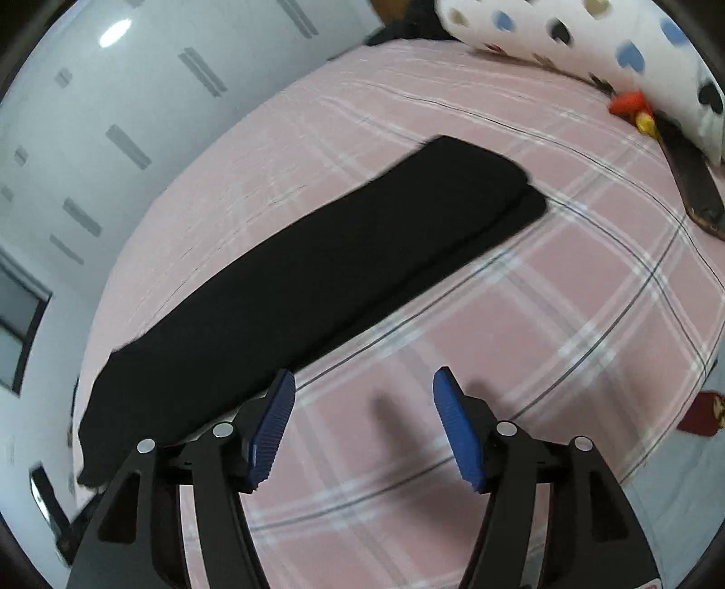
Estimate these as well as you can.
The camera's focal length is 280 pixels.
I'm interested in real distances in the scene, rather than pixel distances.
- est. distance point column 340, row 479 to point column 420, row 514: 5.6 cm
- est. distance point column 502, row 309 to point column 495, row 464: 11.9 cm
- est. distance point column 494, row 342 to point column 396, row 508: 11.6 cm
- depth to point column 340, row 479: 15.1 cm
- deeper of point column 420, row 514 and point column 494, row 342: point column 494, row 342
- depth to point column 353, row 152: 36.3 cm
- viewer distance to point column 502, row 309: 16.4 cm
